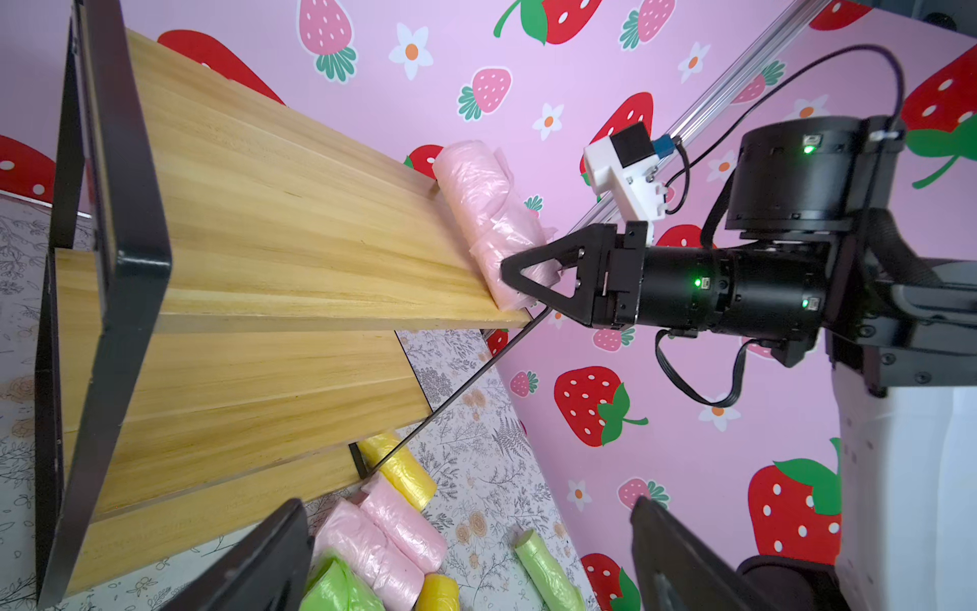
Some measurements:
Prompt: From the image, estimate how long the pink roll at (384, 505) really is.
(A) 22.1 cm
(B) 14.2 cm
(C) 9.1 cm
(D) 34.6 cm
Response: B

